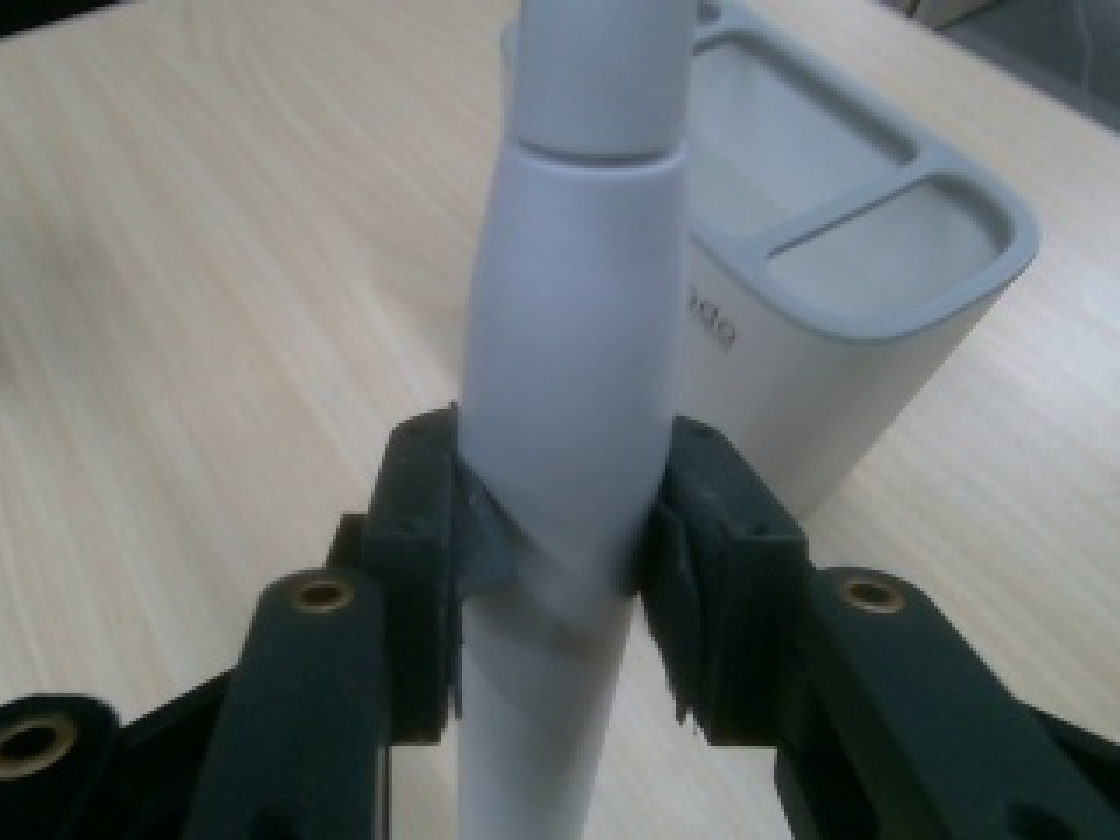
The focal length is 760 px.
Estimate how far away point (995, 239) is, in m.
0.18
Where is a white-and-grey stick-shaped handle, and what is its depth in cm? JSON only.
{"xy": [568, 369], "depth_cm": 7.8}
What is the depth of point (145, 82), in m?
0.40
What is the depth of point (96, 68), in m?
0.41
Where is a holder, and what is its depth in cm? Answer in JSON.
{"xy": [831, 316], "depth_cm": 16.1}
